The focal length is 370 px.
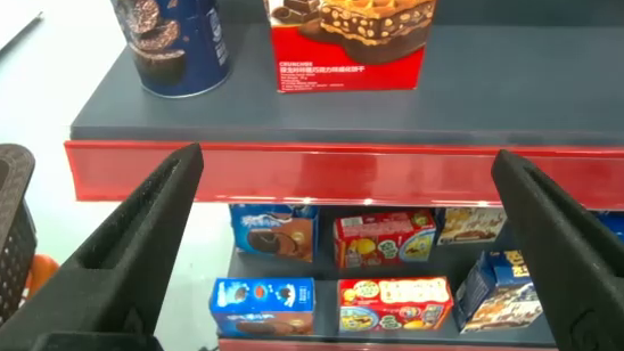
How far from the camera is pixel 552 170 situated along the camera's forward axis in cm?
22.7

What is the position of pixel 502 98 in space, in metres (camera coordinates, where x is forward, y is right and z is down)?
(0.249, 0.128, -0.052)

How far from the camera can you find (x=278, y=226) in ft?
1.91

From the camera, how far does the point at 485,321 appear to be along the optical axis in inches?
19.84

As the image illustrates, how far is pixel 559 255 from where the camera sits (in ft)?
0.30

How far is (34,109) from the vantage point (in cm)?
178.6

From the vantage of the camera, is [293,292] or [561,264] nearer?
[561,264]

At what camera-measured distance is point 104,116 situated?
0.25 metres

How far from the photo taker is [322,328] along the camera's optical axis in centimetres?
52.9

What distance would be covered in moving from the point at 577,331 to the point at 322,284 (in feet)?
1.68

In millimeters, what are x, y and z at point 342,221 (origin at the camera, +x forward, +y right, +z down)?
(572, 47, 71)

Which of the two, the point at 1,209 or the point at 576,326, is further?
the point at 1,209

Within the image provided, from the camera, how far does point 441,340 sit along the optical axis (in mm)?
521

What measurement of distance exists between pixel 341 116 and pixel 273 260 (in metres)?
0.43

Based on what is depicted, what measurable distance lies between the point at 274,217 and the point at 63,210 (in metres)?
1.17

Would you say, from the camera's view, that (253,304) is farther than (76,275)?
Yes

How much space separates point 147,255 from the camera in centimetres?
9.0

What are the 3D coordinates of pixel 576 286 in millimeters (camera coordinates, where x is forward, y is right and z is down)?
(84, 61, 25)

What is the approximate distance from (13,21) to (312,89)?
2766mm

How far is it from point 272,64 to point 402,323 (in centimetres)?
40.5

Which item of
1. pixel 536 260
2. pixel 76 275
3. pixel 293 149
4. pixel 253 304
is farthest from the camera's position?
pixel 253 304

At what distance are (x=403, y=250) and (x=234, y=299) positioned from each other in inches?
10.62

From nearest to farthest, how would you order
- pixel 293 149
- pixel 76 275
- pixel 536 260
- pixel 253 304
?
pixel 76 275, pixel 536 260, pixel 293 149, pixel 253 304
